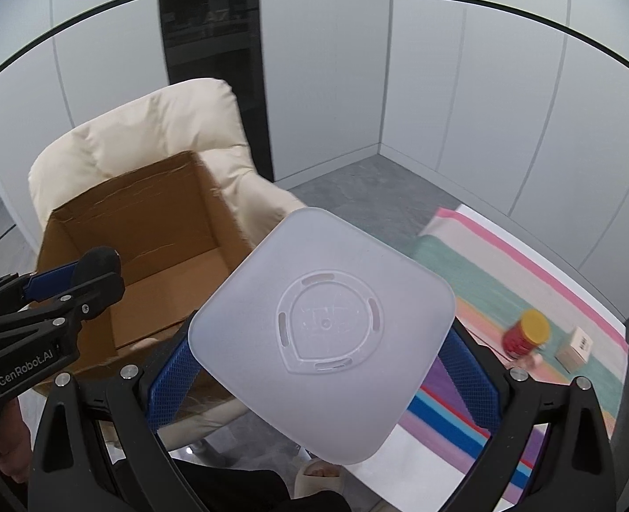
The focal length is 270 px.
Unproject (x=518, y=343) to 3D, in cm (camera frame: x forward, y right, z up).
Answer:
(28.4, 28.0, -12.6)

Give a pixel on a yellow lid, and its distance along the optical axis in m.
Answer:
[526,332], 0.270 m

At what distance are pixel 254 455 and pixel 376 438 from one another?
72.6 cm

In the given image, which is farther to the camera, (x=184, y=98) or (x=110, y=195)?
(x=184, y=98)

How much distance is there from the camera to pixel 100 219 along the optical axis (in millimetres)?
341

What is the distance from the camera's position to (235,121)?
0.505 metres

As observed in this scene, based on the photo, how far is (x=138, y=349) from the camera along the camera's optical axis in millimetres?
165

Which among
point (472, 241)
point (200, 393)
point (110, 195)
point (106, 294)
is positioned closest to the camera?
point (106, 294)

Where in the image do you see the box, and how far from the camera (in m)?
(100, 224), 0.346 m

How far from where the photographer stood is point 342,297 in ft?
0.315

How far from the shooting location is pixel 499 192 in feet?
3.455

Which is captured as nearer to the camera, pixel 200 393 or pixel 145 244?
pixel 200 393

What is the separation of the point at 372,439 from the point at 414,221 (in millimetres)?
1206

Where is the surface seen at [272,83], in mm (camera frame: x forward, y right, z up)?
(924, -172, 687)

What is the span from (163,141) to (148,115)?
70mm

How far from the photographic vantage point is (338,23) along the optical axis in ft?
2.844

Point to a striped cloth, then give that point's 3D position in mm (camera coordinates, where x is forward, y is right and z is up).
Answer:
(541, 295), at (370, 418, -82)

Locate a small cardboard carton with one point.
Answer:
(578, 348)

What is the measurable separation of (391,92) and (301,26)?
0.674 metres

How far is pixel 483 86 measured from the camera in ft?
2.756

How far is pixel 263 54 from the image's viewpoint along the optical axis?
0.812 meters

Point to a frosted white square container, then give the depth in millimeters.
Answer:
(320, 335), 91 millimeters
